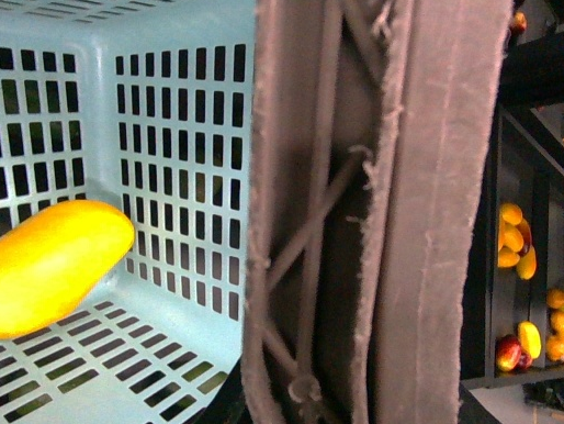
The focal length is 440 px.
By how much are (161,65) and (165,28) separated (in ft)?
0.076

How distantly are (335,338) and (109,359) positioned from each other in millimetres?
253

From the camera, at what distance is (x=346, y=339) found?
0.073m

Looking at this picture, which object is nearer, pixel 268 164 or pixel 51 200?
pixel 268 164

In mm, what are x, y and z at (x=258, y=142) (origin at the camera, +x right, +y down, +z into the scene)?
(-4, -11, 69)

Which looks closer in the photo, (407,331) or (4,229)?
(407,331)

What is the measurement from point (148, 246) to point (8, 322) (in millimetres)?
104

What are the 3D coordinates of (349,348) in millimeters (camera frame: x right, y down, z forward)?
(11, 23, 72)

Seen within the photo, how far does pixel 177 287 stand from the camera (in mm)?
326

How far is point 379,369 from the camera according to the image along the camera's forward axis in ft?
0.238

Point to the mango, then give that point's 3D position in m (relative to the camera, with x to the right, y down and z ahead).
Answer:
(38,268), at (-0.146, 0.034, 0.264)

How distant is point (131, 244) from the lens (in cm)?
31.8

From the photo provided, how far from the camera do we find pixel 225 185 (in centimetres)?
27.8

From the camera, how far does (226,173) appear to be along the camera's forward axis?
276 millimetres

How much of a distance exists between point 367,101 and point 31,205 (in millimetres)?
290

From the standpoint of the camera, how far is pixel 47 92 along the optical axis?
0.964ft

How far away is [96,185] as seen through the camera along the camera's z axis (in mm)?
330
